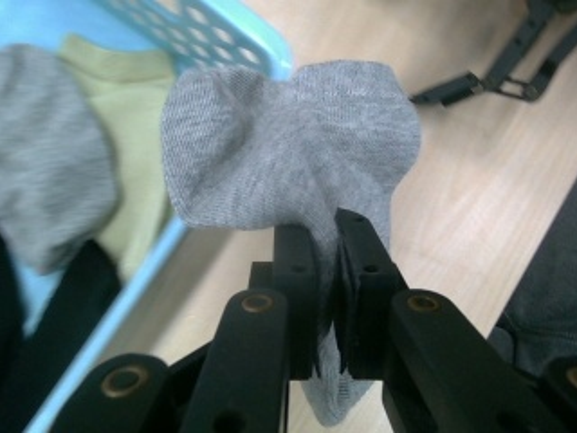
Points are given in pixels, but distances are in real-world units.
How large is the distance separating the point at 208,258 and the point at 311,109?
14.7 cm

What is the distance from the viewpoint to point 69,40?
229 millimetres

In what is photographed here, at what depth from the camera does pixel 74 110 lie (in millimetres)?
214

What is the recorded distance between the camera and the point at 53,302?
0.698 ft

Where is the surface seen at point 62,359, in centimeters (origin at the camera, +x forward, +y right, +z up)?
(20.7, -12.3, -7.8)

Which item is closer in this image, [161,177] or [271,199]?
[271,199]

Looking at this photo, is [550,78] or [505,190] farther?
[505,190]

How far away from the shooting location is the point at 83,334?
0.681 feet

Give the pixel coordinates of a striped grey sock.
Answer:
[17,190]

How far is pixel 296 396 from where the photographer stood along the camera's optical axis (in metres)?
0.241

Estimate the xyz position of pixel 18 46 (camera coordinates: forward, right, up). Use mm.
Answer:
(222, -157, 100)

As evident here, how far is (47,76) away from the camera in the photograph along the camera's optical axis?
216mm

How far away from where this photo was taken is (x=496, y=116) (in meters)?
0.276

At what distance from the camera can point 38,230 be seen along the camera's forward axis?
0.202 m

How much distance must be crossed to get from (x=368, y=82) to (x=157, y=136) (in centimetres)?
14.2

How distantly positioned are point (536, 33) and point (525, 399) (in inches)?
9.16

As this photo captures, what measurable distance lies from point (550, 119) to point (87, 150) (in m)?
0.309

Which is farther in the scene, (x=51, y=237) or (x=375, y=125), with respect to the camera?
(x=51, y=237)
